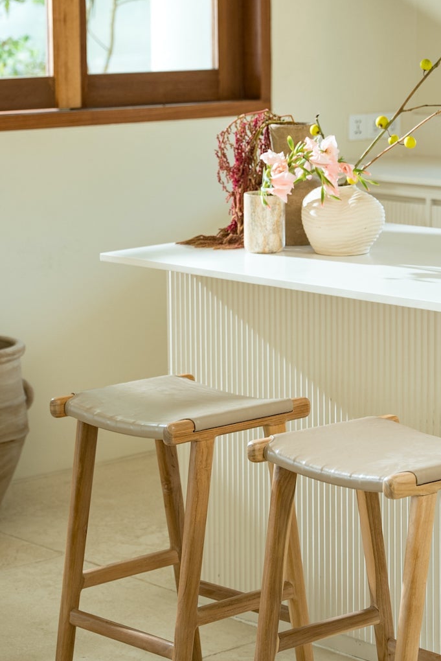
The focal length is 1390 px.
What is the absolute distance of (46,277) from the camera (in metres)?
4.80

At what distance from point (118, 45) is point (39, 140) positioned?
0.54m

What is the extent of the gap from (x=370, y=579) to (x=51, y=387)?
2.22 meters

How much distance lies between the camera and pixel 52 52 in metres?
4.78

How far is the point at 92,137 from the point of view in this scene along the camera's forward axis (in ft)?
15.8

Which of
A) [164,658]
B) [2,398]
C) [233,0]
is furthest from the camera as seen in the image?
[233,0]

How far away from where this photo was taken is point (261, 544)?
11.3 feet

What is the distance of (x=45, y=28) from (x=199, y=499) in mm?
2491

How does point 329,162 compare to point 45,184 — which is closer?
point 329,162

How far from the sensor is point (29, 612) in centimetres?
364

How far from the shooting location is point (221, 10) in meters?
5.17

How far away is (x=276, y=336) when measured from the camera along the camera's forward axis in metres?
3.33

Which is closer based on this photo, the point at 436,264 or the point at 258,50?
the point at 436,264

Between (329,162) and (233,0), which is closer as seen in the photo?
(329,162)

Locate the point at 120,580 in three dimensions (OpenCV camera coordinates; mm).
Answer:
(-267, 666, 3815)

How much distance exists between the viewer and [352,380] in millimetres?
3191

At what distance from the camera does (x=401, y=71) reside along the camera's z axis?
5701 millimetres

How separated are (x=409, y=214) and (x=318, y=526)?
211 centimetres

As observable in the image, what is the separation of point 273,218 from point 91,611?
1102 millimetres

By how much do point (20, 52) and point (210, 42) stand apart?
82 centimetres

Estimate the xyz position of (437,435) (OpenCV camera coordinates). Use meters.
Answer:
(0.47, 0.23, 3.06)

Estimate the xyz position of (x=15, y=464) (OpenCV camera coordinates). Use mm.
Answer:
(-620, 404, 4301)

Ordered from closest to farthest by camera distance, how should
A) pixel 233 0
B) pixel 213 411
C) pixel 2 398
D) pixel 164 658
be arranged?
pixel 213 411
pixel 164 658
pixel 2 398
pixel 233 0
